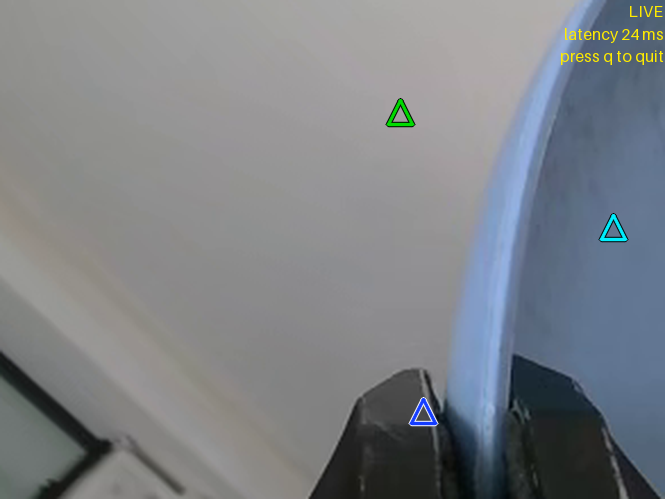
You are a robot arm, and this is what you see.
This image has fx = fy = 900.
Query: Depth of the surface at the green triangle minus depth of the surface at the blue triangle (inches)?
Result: 31.1 in
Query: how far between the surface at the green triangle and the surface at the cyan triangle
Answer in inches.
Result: 29.6 in
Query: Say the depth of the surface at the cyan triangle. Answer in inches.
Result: 5.0 in
